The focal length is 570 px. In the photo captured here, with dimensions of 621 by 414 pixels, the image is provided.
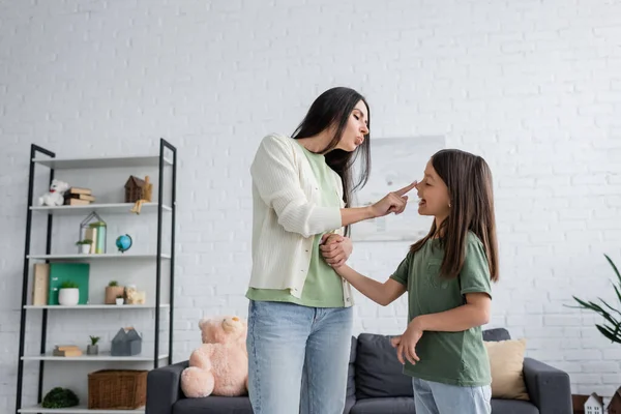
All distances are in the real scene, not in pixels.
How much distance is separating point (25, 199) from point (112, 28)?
4.48ft

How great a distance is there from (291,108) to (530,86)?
157 centimetres

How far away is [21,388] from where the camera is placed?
3.65 m

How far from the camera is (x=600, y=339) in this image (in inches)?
134

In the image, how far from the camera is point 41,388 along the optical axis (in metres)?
3.80

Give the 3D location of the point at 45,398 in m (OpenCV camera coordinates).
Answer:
(-1.69, 1.22, 3.64)

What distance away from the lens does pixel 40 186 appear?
401 centimetres

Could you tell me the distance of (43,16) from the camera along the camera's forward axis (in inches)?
166

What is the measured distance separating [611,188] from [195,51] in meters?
2.90

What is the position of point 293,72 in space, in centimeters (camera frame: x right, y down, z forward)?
(-12, -92, 390)

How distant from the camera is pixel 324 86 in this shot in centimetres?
388

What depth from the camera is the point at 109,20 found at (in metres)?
4.16

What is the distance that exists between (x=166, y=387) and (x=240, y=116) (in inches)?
73.9

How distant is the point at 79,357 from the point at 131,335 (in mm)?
337

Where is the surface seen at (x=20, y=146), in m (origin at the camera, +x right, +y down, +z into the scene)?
(-2.07, -0.43, 4.07)

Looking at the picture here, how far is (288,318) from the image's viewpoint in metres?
1.42

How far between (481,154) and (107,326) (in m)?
2.72

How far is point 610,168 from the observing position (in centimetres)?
356
